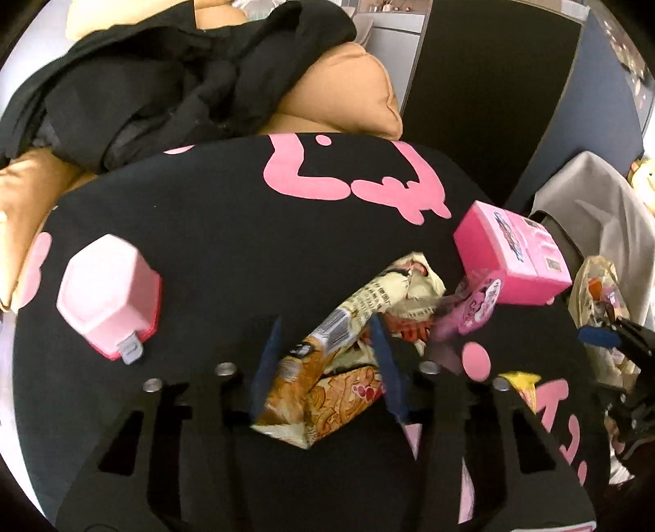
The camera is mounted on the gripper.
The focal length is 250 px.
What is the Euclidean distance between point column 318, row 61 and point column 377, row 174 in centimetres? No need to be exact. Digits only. 20
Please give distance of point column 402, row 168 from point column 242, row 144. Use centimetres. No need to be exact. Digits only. 18
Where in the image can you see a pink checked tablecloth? no pink checked tablecloth visible
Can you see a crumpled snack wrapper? yes
